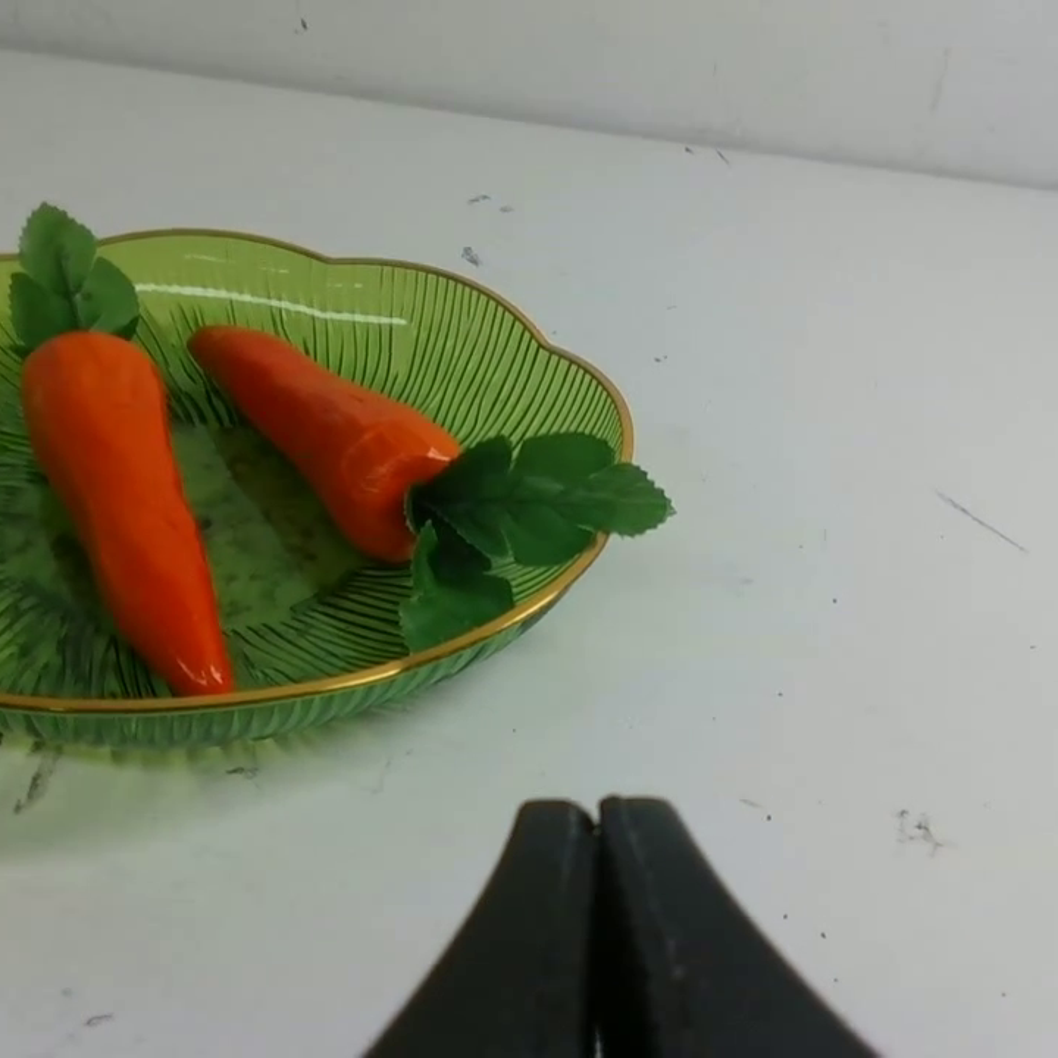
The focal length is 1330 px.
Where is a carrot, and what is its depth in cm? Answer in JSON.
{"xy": [96, 416], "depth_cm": 37.3}
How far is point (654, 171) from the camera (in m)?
0.694
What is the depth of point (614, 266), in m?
0.590
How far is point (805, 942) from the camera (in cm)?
29.6
